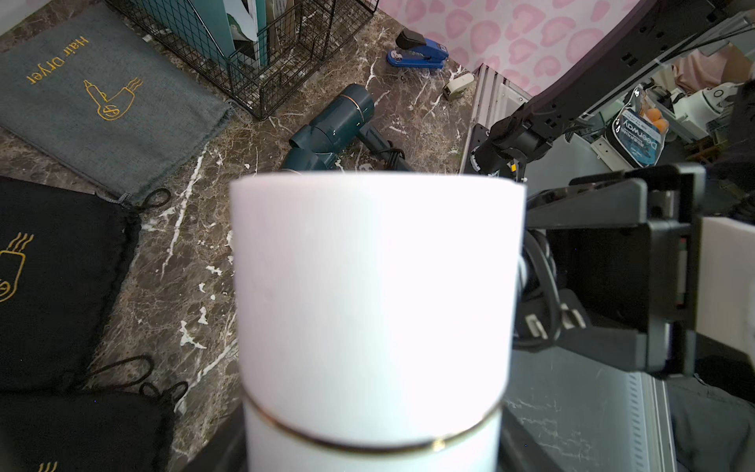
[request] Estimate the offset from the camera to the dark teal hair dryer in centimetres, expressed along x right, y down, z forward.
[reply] (-7.3, -13.6, 40.5)
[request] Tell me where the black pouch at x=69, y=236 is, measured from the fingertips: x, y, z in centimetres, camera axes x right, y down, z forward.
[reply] (-34.7, -4.9, 21.1)
